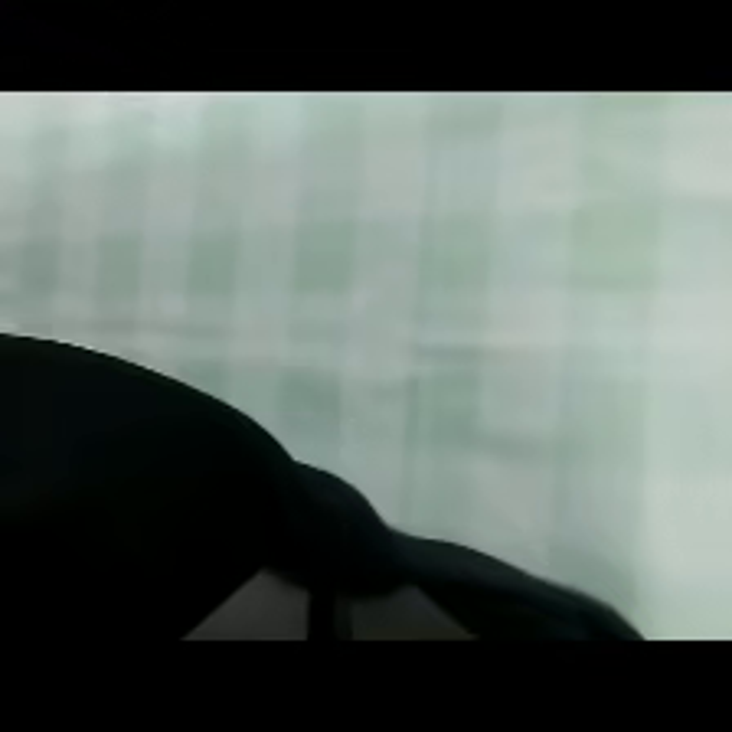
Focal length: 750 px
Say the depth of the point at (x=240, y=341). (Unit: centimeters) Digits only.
46.9
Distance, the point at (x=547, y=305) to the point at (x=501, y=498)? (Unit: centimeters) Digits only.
10.0
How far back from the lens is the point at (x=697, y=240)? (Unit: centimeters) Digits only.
34.6
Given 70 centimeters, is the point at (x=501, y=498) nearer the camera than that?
yep
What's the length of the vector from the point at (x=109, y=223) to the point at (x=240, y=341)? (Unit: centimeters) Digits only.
14.5
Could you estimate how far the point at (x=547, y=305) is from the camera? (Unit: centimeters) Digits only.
37.7
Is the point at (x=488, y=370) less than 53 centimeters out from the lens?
yep
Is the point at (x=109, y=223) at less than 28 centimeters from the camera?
nope
